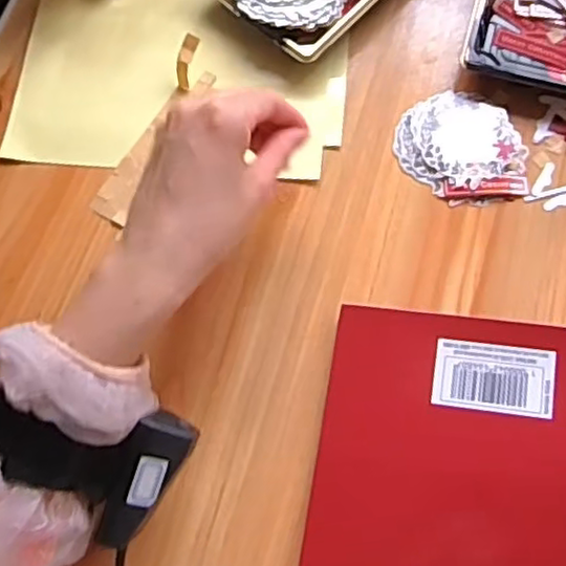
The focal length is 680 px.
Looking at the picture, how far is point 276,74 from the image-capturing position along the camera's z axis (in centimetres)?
50.1

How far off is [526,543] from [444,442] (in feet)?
0.229

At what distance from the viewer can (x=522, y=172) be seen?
45.8 cm

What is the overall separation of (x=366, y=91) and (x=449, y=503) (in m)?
0.288

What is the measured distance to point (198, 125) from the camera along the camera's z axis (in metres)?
0.363

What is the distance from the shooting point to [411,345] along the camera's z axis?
411mm

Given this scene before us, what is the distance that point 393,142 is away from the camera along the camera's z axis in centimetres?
47.6

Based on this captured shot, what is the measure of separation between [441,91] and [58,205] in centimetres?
28.1

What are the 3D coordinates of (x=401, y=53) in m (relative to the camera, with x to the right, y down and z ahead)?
(0.089, -0.171, 0.496)

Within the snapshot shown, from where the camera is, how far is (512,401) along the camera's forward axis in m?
0.390

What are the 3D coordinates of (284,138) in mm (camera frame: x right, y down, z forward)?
(2, -88, 415)

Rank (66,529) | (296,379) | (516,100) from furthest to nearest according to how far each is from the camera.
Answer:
(516,100) > (296,379) > (66,529)

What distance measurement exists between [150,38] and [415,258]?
10.11 inches

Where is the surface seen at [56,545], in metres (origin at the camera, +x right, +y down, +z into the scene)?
(-0.112, 0.132, 0.361)

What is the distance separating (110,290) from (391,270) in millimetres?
183

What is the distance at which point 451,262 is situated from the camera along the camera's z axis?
0.446 m

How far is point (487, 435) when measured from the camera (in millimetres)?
389

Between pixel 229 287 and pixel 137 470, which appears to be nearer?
pixel 137 470

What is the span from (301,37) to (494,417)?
0.295m

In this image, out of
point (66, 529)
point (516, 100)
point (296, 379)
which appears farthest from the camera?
point (516, 100)

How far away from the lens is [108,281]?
1.186 ft

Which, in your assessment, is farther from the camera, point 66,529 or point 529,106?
point 529,106
